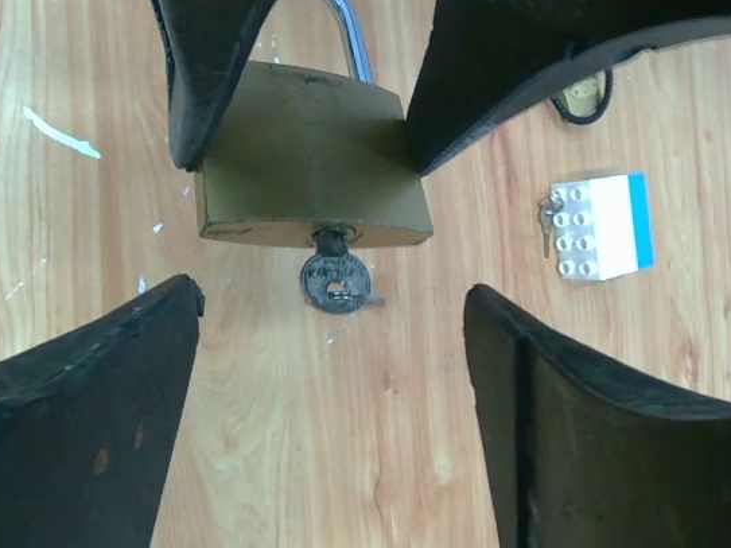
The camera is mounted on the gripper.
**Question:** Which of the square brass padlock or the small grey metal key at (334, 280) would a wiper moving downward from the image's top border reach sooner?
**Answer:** the square brass padlock

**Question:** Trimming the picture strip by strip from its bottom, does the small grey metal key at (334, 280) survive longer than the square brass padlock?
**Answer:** no

